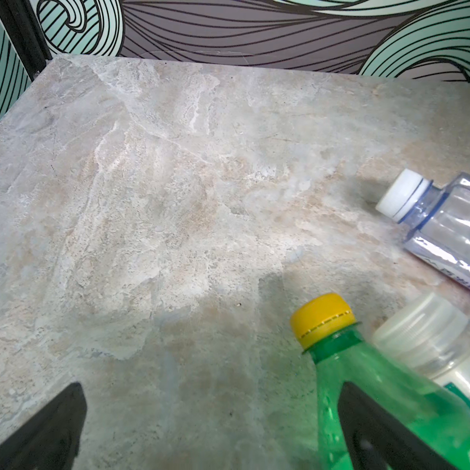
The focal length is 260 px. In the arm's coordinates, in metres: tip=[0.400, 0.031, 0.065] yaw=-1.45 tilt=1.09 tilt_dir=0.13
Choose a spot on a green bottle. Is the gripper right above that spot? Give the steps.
Green bottle: at (329, 350)
Where the gripper would land: (209, 411)
Gap right in the picture ~ 0.056 m
Gap up in the picture ~ 0.019 m
Picture right, in the arm's axes = (cos(yaw), sin(yaw)) = (cos(-1.45), sin(-1.45)) = (0.121, -0.993)
Picture up, in the arm's axes = (-sin(yaw), cos(yaw)) = (0.993, 0.121)
Move = gap right * picture right + gap up * picture up = 0.056 * (0.121, -0.993) + 0.019 * (0.993, 0.121) = (0.026, -0.053) m
Target = tip + move = (0.400, 0.031) + (0.026, -0.053) = (0.426, -0.022) m
Distance to move = sqrt(0.026**2 + (-0.053)**2) = 0.059 m
Lined up (within 0.02 m)? 0.059 >= 0.02, so no
